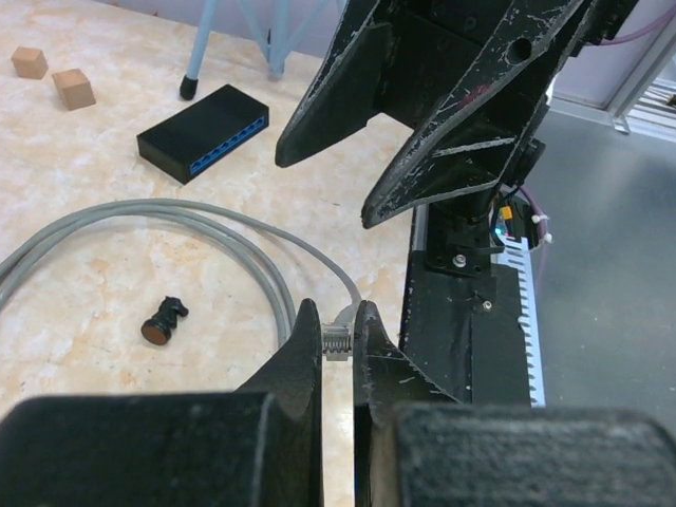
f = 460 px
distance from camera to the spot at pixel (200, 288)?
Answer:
0.410 metres.
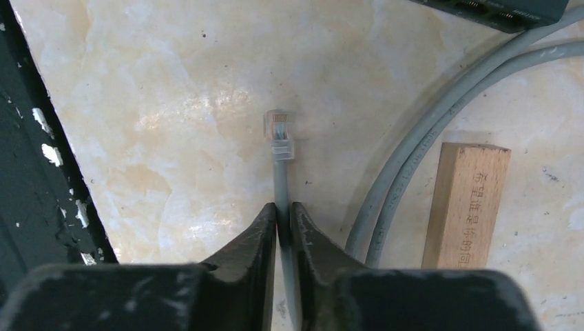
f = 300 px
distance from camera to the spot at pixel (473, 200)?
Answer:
0.137 metres.
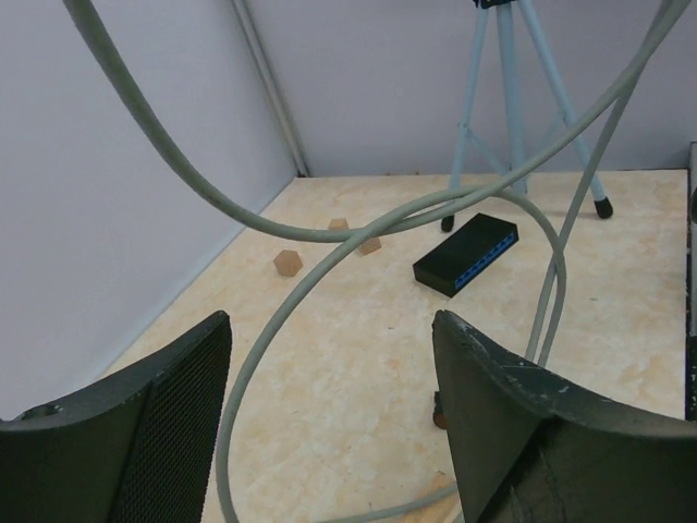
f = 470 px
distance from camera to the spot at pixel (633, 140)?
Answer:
0.752 metres.
